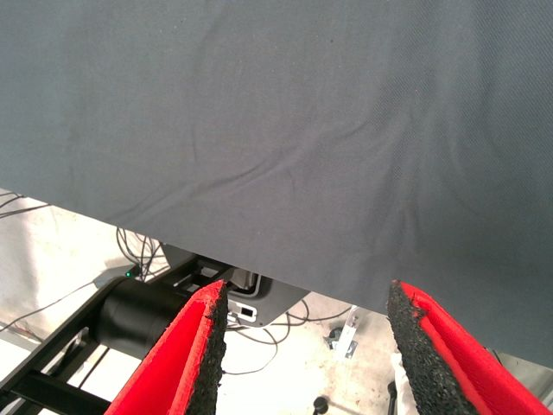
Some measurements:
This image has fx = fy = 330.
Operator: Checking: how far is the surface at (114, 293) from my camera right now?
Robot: 23 in.
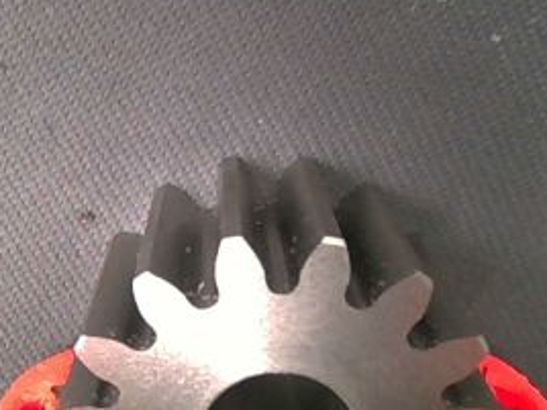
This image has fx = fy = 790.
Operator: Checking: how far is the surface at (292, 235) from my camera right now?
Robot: 3 in.
